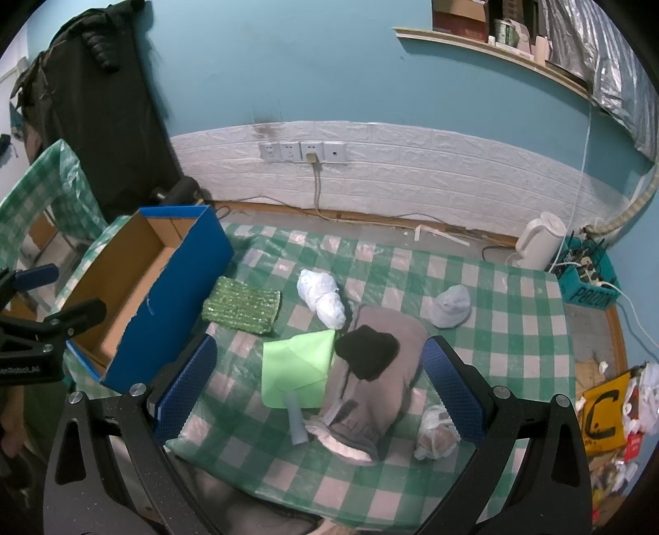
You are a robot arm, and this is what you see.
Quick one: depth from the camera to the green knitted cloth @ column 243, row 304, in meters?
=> Approximately 0.353 meters
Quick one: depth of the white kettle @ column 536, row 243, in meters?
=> Approximately 0.632 meters
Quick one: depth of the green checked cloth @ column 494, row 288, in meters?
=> Approximately 0.345 meters
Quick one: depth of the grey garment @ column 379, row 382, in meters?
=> Approximately 0.255 meters
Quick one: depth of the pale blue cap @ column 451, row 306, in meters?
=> Approximately 0.296 meters
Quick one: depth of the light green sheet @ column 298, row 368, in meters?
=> Approximately 0.311 meters
